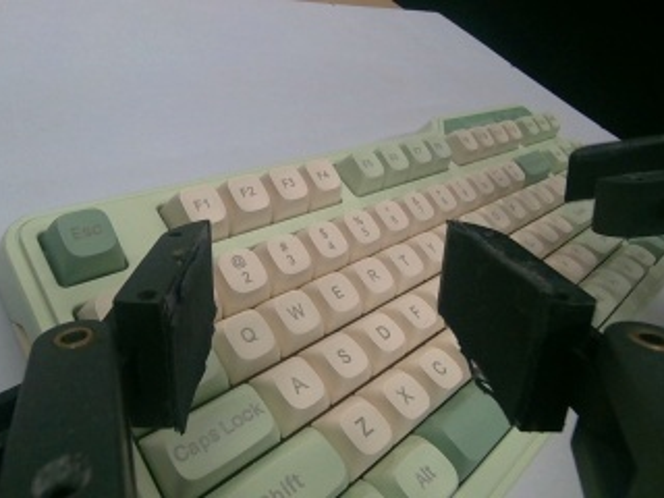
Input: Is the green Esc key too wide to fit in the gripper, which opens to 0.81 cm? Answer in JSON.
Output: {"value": true}
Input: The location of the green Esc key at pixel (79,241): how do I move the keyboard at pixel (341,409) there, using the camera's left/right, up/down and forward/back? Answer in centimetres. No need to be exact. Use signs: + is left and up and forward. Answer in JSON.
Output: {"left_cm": 7, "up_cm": 5, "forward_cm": 0}
